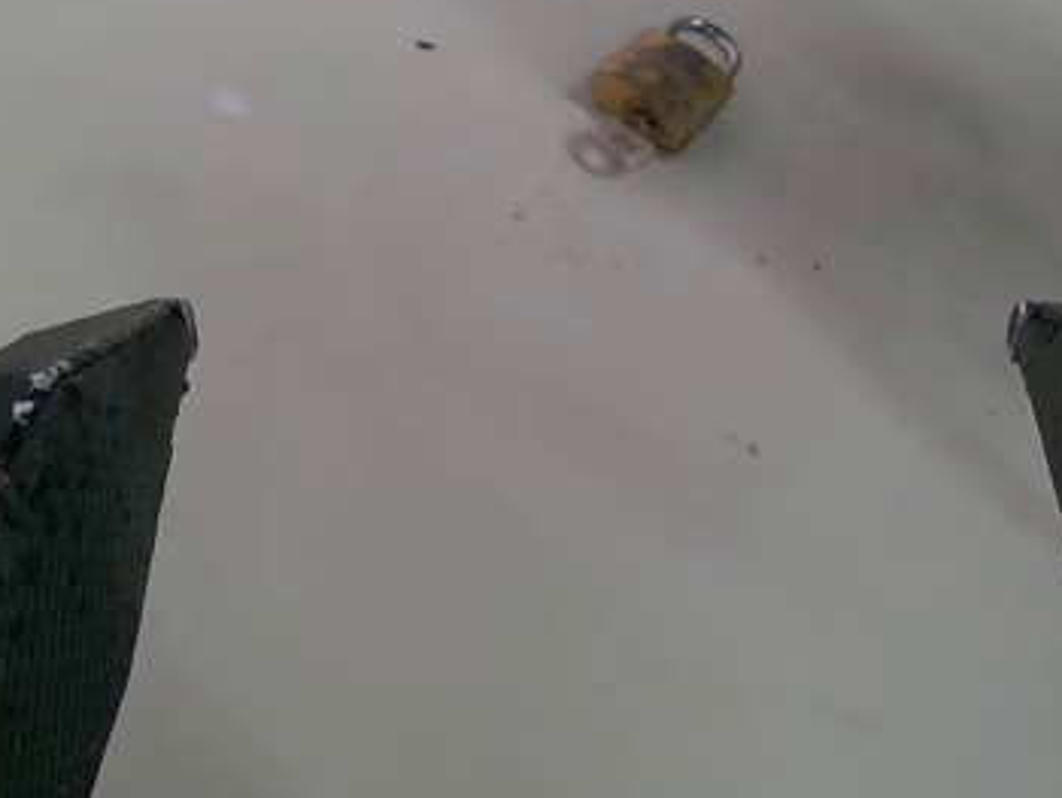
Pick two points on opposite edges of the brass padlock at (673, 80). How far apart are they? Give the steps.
Actual span ≈ 2.2 cm
Endpoints: (634, 41), (709, 116)
Span in the image = √((709 − 634)² + (116 − 41)²) = 106 px
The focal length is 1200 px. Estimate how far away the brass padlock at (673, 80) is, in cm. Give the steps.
Distance = focal length × actual span / span in the image = 1200 × 2.2 / 106 = 24.9 cm
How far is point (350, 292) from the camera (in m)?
0.19
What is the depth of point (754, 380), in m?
0.21
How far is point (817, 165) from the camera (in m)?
0.25
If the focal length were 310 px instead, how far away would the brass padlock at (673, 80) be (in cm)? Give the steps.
Distance = focal length × actual span / span in the image = 310 × 2.2 / 106 = 6.4 cm
